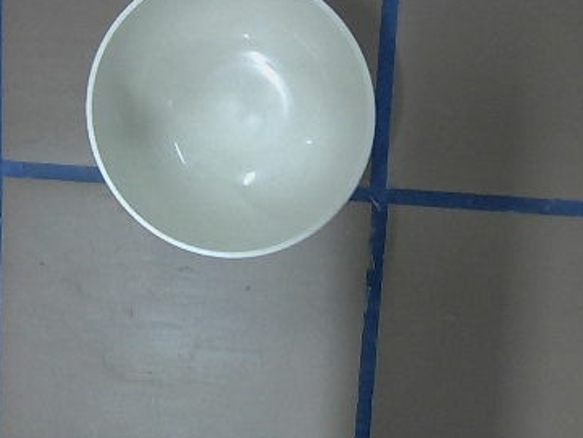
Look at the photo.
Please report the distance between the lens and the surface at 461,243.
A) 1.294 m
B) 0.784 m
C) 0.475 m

C

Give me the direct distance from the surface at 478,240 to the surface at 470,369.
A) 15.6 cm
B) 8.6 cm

B

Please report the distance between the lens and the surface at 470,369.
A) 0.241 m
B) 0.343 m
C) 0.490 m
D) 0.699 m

C

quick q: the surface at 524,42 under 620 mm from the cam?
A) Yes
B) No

A

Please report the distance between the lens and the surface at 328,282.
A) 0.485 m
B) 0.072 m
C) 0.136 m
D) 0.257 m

A

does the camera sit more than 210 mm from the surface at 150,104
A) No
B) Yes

B

